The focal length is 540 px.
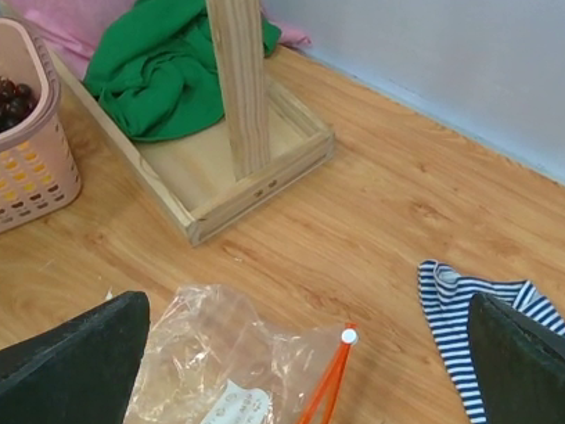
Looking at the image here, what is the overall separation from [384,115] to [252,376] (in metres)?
0.43

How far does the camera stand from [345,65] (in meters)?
0.86

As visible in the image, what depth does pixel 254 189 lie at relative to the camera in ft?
2.27

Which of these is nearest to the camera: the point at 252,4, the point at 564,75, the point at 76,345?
the point at 76,345

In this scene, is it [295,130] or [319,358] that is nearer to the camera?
[319,358]

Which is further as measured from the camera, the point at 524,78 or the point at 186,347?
the point at 524,78

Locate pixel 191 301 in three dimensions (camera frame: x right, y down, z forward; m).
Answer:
(-0.102, 0.102, 0.619)

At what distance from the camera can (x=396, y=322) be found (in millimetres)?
634

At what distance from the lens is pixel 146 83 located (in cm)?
79.9

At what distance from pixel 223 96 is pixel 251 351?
0.28 metres

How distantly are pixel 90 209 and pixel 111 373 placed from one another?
64.2 centimetres

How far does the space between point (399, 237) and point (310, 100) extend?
26.7 cm

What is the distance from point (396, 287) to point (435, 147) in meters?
0.24

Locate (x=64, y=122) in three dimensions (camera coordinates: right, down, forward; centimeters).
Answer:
(-31.5, -12.9, 81.5)

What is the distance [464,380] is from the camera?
58.2 centimetres

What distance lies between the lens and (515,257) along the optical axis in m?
0.68

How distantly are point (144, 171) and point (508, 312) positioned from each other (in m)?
0.63

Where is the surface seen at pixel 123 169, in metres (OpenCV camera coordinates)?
(-0.217, -0.057, 0.768)

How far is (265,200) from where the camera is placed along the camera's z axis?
2.381 ft

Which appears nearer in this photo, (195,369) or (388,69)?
(195,369)

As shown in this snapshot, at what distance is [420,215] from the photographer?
714 millimetres

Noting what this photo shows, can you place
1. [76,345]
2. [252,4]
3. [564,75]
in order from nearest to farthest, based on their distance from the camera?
[76,345] → [252,4] → [564,75]

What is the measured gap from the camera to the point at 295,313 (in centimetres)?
64.5
